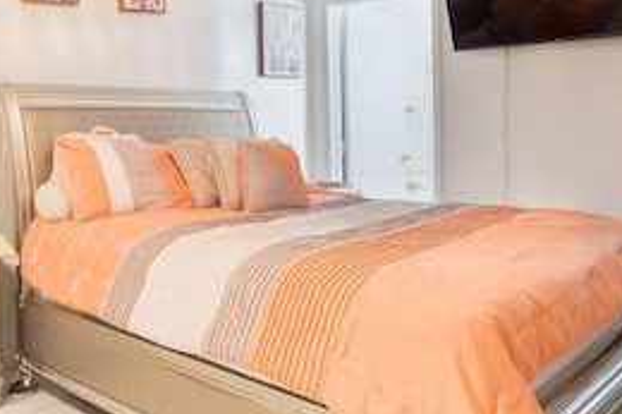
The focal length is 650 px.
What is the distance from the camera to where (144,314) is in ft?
7.69

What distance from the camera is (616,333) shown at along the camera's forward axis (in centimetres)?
244

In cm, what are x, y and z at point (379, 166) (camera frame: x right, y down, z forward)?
(53, -35, 529)

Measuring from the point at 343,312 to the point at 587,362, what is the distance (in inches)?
34.7

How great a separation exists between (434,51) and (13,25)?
8.56 ft

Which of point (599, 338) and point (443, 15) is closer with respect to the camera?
point (599, 338)

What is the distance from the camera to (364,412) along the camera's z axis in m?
1.74

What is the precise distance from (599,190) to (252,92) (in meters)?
2.29

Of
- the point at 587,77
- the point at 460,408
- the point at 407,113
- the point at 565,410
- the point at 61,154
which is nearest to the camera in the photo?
the point at 460,408

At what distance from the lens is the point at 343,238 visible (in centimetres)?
239

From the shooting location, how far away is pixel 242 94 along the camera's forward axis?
433 cm

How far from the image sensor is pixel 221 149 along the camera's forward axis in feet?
10.4

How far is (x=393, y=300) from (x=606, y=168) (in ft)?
8.03

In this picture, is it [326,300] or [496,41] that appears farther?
[496,41]

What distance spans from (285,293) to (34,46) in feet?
7.53

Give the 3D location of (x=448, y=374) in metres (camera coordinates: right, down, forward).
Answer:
(0.31, 0.38, 1.60)

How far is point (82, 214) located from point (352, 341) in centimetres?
164

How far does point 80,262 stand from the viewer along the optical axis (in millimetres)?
2676

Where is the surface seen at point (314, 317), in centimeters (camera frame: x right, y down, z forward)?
(0, 30, 188)

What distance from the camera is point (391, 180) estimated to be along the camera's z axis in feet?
17.7

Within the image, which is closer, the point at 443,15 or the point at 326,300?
the point at 326,300

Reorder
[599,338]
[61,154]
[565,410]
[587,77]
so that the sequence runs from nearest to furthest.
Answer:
[565,410] < [599,338] < [61,154] < [587,77]

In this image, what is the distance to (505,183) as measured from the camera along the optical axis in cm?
411
